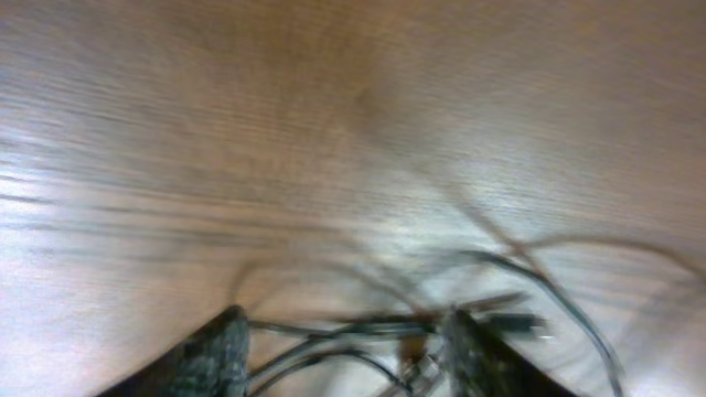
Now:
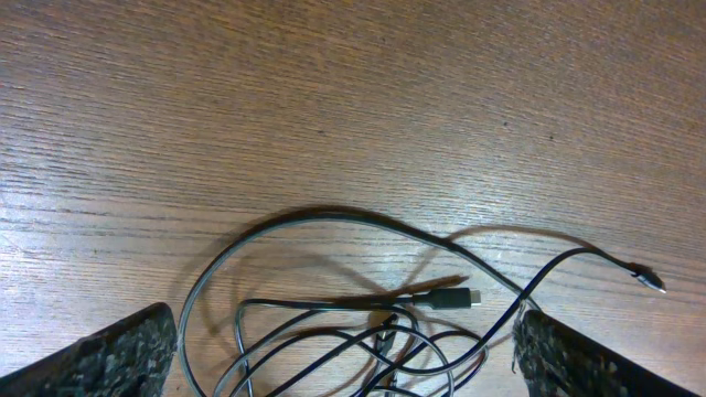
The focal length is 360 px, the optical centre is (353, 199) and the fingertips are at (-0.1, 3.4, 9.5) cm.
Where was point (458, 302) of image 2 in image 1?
[517, 328]
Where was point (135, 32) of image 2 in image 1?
out of view
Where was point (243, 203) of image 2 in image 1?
[243, 193]
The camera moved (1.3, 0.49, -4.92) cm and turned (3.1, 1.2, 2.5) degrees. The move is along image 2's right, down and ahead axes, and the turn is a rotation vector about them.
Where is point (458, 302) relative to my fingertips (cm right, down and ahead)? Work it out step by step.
Match in image 1: (517, 328)
Lens distortion: small
Without the rotation = (517, 328) rotated by (-3.1, -1.2, -2.5) degrees = (517, 342)
Disparity in x = 517 - 458 = 59 px
Pixels from centre = 517 - 353 = 164 px
Depth = (focal length * move right - pixels from centre * move ahead) / disparity = (360 * 1.3 - 164 * (-4.92)) / 59 = (468 - (-806.88)) / 59 = 1274.88 / 59 = 21.6 cm
Right of the camera = (x - centre x) * depth / focal length = (458 - 353) * 21.6 / 360 = 6.3 cm
Down from the camera = (y - centre y) * depth / focal length = (302 - 199) * 21.6 / 360 = 6.2 cm
Offset = (right, down, depth) - fingertips = (6.3, 6.2, 21.6) - (-0.1, 3.4, 9.5) = (6.4, 2.8, 12.1) cm
Between the fingers? no
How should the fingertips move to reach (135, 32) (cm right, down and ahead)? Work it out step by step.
Match in image 1: out of view, so can't triangulate
Depth by eye: about 12.6 cm
Right of the camera: about -7.8 cm
Down from the camera: about -5.9 cm
Offset = (right, down, depth) - fingertips = (-7.8, -5.9, 12.6) - (-0.1, 3.4, 9.5) = (-7.7, -9.3, 3.1) cm
Between the fingers? no
